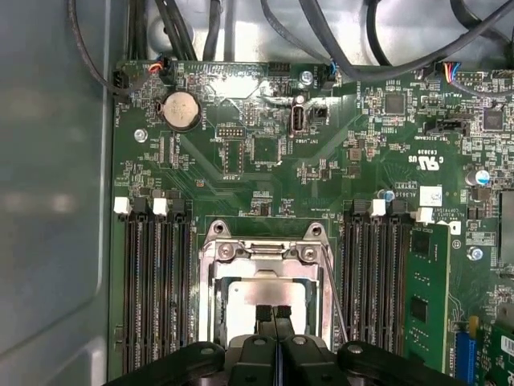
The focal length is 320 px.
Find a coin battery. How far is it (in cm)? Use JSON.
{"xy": [180, 108], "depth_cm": 17.7}
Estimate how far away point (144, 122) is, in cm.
18.3
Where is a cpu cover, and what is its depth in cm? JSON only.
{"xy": [265, 255], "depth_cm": 17.7}
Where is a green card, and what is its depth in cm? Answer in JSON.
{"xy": [422, 298], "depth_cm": 16.3}
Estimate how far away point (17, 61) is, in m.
0.111
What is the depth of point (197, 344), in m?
0.110
